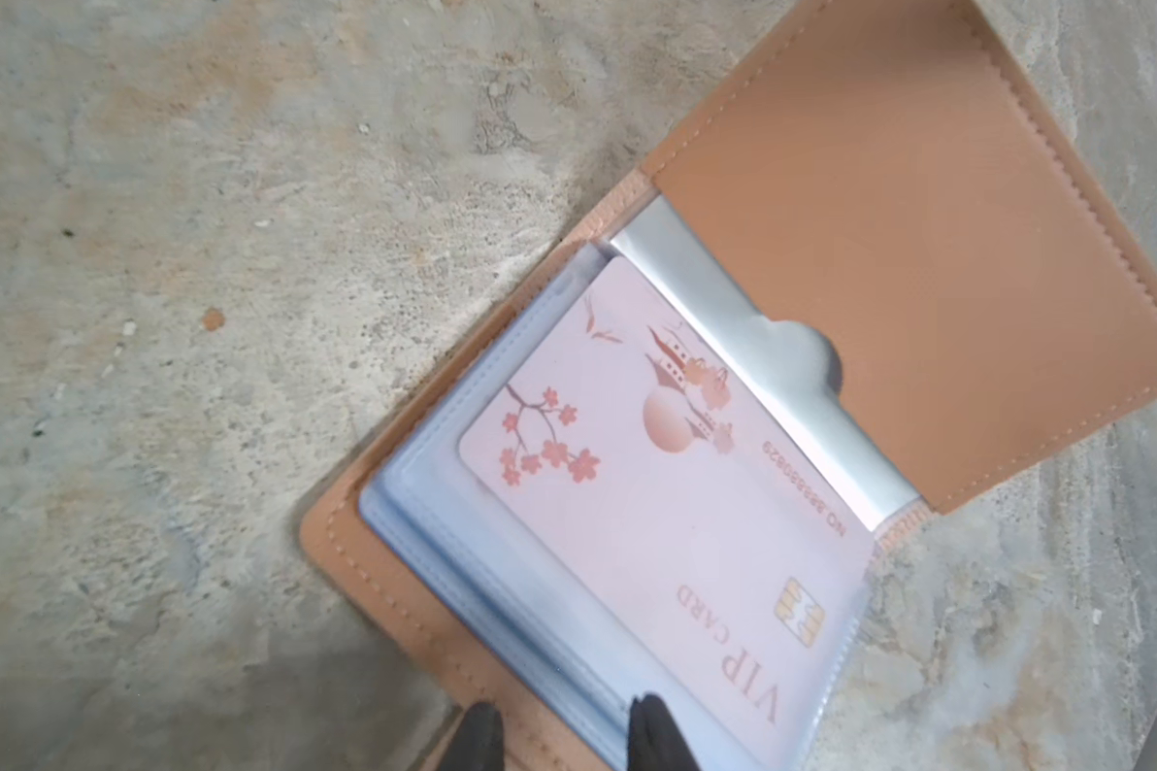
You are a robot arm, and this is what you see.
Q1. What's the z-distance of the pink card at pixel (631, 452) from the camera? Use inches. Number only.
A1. 4.7

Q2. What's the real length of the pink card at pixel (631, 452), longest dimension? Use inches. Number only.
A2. 3.3

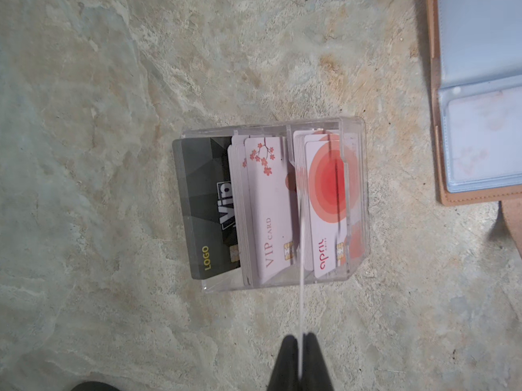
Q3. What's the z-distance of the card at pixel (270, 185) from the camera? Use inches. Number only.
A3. 6.7

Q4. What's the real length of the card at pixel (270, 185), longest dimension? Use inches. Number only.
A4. 3.3

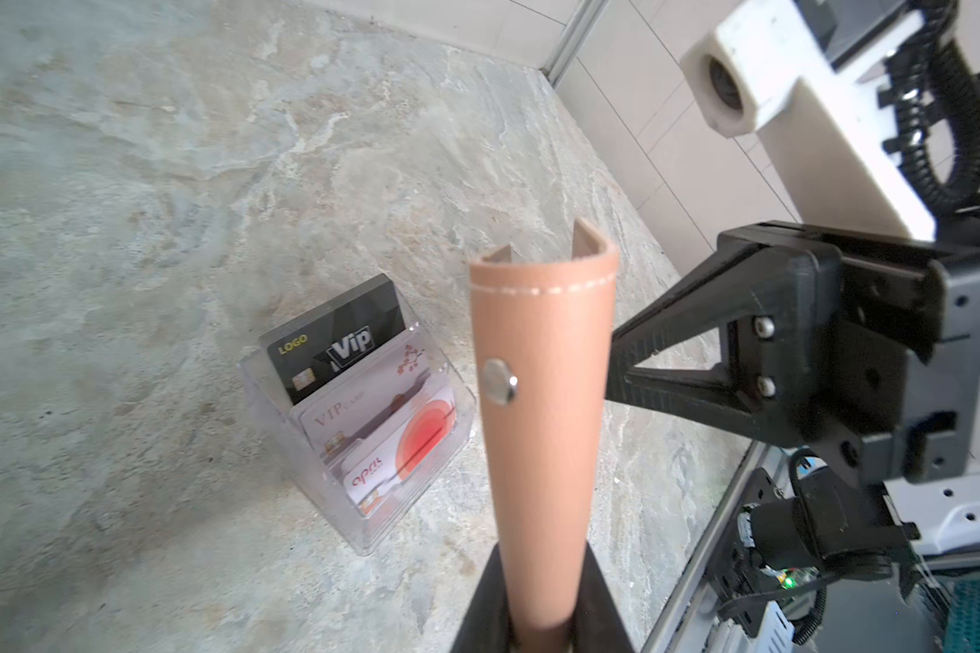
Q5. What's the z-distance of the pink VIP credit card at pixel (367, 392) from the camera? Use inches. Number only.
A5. 9.4

